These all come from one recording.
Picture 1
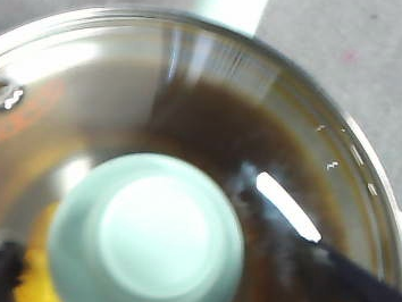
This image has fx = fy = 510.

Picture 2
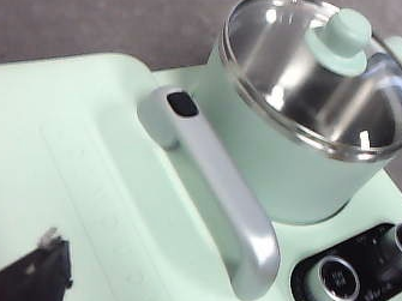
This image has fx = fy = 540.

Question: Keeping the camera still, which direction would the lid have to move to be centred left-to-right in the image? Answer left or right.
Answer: left

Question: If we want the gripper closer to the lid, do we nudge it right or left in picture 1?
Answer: left

